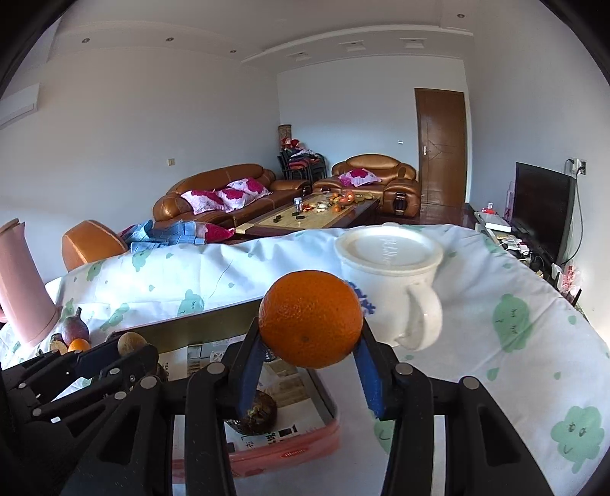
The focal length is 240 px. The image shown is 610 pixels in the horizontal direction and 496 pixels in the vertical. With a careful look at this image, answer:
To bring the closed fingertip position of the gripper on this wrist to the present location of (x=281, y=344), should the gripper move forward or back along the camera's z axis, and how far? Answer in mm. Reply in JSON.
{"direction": "back", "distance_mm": 34}

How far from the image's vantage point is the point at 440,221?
9.836ft

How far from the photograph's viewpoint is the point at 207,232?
1.501 m

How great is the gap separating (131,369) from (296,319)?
0.113m

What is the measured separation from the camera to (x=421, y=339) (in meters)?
0.163

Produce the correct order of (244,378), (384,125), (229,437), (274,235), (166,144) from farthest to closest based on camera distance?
(384,125)
(166,144)
(274,235)
(229,437)
(244,378)

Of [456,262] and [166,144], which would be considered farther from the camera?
[166,144]

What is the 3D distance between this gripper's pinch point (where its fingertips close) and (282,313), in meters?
0.038

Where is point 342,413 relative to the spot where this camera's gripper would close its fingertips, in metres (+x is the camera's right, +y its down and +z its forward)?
(0.026, 0.082, 0.027)

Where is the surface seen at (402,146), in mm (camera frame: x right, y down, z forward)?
(1624, -1990, 3430)

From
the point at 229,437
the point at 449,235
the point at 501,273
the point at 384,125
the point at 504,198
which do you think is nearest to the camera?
the point at 229,437

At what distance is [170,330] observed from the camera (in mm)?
206

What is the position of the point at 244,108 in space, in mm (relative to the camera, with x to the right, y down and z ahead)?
(-1065, -2590, 3212)

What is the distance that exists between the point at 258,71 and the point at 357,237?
4727 millimetres

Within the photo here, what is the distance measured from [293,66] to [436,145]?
305.2 centimetres

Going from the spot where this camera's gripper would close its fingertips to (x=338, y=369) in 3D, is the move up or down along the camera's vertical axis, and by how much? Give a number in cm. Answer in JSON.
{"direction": "down", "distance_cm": 6.1}

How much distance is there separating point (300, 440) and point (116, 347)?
149 millimetres

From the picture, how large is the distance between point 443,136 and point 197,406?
14.432ft

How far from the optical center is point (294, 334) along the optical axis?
9.5cm

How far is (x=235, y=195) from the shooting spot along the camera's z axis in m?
2.580

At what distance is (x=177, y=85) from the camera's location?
81.14 inches

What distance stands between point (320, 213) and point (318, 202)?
315 millimetres

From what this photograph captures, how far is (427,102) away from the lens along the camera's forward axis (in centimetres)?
289.4

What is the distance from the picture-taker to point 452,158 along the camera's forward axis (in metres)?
3.166

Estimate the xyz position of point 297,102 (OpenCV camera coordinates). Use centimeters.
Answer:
(-18.8, -312.1, 377.6)

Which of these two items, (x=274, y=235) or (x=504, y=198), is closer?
(x=274, y=235)

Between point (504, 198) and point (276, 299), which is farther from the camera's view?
point (504, 198)
